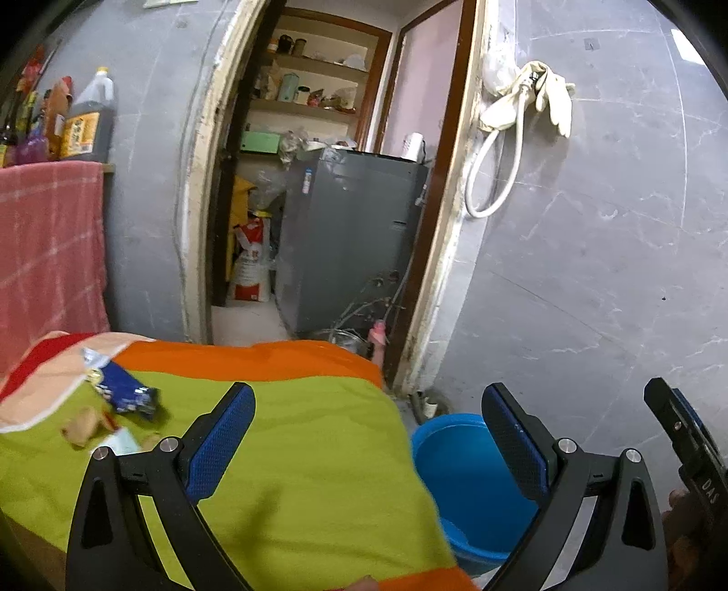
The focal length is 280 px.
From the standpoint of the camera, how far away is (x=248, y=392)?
104 mm

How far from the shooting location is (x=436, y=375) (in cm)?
103.8

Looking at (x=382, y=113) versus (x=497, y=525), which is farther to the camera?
(x=382, y=113)

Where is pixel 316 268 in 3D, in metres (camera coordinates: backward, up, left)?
(-1.087, 0.150, 0.194)

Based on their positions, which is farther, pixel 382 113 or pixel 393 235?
pixel 382 113

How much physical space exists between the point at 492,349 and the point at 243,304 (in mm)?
1282

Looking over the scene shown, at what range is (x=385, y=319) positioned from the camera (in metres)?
1.134

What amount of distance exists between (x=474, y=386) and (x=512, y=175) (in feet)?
2.186

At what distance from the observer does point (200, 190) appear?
1.687ft

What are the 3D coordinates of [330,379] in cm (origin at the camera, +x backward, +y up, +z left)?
(-28.5, -7.6, 3.8)

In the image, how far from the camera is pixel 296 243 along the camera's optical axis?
1130 mm

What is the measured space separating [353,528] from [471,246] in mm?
851

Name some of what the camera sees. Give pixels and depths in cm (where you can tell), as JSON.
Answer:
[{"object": "crumpled tan scrap", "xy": [82, 425]}, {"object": "dark blue snack wrapper", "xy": [125, 393]}, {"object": "blue bucket", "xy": [468, 482], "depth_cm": 41.8}]

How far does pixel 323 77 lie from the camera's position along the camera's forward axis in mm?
1464

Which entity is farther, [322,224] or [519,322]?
[322,224]

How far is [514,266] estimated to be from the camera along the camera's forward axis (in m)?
0.716

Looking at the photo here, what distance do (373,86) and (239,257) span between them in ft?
4.839

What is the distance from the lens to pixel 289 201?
125.3 cm
